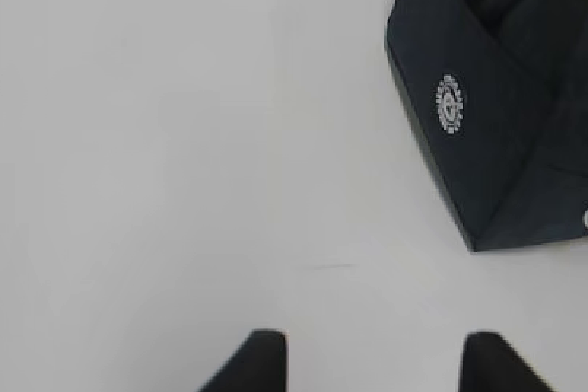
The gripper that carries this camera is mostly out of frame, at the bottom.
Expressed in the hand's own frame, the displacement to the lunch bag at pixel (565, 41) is 81 millimetres to the right, 21 millimetres up and 199 millimetres forward.
